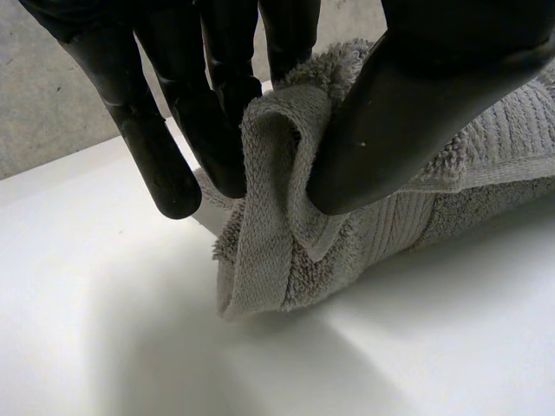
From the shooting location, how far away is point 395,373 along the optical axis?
135 millimetres

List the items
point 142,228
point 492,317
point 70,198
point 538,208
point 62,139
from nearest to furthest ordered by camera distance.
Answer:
point 492,317, point 538,208, point 142,228, point 70,198, point 62,139

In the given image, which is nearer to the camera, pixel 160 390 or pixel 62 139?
pixel 160 390

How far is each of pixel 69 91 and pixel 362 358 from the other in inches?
23.89

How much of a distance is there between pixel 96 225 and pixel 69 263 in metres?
0.054

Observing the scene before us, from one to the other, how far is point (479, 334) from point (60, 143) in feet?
2.083

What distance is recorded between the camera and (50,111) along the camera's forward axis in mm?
541

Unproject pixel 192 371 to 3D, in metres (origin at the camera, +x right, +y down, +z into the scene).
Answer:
(-0.039, 0.073, 0.155)

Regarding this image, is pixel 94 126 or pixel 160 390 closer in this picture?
pixel 160 390

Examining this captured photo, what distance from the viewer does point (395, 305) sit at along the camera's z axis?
0.162 meters

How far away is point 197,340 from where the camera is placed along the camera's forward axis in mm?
169

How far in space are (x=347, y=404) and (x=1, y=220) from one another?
0.403m

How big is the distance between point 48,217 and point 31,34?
1.115 feet

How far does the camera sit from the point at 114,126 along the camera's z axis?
60.1 cm

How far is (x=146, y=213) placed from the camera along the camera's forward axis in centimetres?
29.9

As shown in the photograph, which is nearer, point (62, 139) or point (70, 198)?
point (70, 198)

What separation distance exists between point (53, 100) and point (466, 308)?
0.629 meters

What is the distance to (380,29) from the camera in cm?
88.5

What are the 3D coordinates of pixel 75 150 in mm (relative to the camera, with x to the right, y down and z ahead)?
(-346, -103, 575)

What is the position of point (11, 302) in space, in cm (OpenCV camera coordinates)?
(-17.8, 6.2, 22.5)

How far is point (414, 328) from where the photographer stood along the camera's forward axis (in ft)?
0.490

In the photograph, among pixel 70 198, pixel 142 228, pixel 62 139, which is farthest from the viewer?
pixel 62 139

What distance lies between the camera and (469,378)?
12.8 centimetres
